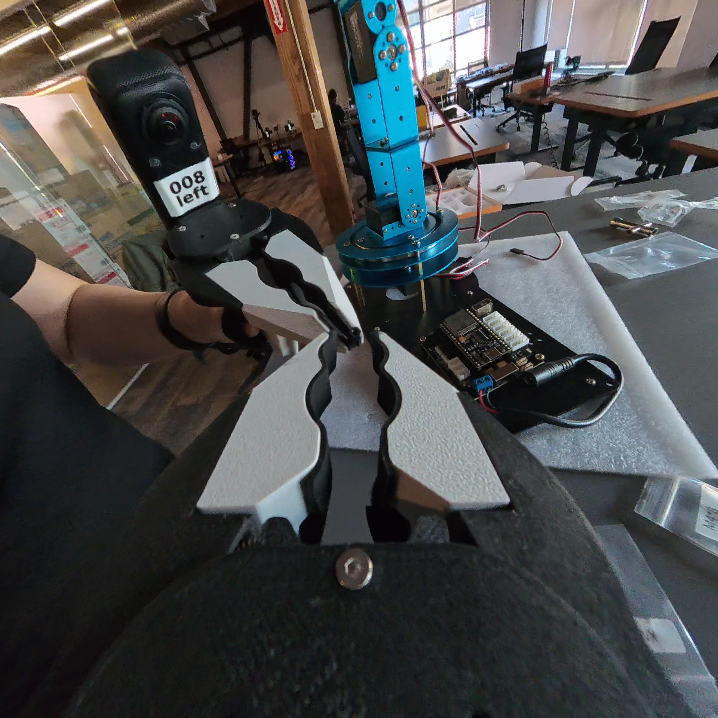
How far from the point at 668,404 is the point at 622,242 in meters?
0.233

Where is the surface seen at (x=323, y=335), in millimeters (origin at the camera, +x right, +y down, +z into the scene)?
(-15, -10, 125)

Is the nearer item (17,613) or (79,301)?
(17,613)

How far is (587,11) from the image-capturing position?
4.933 meters

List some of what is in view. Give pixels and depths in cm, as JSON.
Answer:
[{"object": "circuit board", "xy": [478, 341], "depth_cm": 21.4}, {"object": "white foam sheet", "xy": [563, 295], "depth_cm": 28.3}, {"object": "dark table", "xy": [660, 319], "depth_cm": 24.2}, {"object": "black plate", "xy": [575, 392], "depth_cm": 19.9}]

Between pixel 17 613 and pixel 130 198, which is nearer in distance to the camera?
pixel 17 613

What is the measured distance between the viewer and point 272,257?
191mm

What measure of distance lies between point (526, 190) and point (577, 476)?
126.2cm

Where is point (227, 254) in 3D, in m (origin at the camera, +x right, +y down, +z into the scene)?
(-0.085, -0.067, 0.194)

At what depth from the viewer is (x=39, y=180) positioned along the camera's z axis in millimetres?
1898

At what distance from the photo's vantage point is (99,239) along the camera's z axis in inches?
87.09

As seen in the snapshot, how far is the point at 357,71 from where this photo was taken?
0.771 feet

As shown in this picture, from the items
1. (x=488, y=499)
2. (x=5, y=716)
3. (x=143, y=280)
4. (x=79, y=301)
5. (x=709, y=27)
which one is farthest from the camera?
(x=709, y=27)

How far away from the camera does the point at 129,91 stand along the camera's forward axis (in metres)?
0.142

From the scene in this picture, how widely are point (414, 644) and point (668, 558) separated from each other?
0.577 ft

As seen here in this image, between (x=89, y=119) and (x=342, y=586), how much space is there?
3.479 m

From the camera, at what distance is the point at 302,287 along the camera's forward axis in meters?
0.182

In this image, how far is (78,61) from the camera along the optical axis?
311.9 cm
